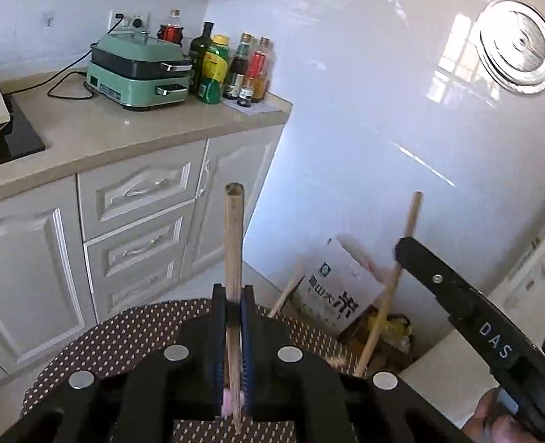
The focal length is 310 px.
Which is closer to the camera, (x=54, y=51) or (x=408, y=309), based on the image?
(x=54, y=51)

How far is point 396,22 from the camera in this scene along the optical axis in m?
0.772

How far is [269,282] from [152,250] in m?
0.700

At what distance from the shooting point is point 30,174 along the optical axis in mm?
443

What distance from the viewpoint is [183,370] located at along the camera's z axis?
0.071m

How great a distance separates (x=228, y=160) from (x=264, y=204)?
38.6cm

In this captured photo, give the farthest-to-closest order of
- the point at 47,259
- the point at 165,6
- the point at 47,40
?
the point at 165,6, the point at 47,40, the point at 47,259

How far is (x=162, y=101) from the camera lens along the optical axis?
777 mm

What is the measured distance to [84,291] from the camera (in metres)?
0.773

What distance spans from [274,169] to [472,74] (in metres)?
0.852

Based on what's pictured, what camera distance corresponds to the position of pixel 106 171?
2.024 feet

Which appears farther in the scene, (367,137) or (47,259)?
(367,137)

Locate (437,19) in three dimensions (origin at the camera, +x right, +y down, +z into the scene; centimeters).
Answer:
(53.5, -61.2, 69.4)

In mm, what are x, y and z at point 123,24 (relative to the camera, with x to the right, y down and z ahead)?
(-533, -746, 873)

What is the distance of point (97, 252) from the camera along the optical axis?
29.00 inches

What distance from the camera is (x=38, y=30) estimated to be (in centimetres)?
62.3

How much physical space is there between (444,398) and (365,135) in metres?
0.870

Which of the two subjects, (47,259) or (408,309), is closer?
(47,259)

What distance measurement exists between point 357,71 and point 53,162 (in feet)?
3.043

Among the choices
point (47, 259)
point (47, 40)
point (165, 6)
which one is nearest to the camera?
point (47, 259)

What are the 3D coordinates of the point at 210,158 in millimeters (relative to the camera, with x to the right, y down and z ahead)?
(-188, -193, 916)

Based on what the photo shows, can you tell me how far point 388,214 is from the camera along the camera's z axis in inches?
40.92

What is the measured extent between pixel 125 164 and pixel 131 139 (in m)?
0.061
